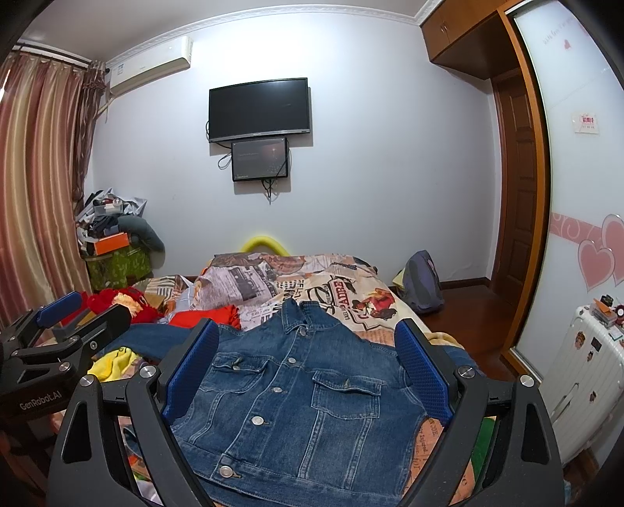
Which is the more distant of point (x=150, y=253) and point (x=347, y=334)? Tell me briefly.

That's point (x=150, y=253).

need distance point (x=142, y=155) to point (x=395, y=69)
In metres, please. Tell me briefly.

They're about 2.17 m apart.

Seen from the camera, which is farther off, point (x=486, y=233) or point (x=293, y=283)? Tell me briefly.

point (x=486, y=233)

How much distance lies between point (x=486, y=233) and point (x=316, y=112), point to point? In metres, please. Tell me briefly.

Best guess: 1.84 m.

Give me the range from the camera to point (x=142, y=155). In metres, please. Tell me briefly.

The camera is 1.53 m from point (x=142, y=155).

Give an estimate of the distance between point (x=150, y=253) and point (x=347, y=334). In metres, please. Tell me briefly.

The distance is about 1.90 m.

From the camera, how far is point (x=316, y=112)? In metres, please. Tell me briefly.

It's 1.49 m away.

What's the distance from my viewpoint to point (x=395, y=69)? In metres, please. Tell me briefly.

1.36 m from the camera.

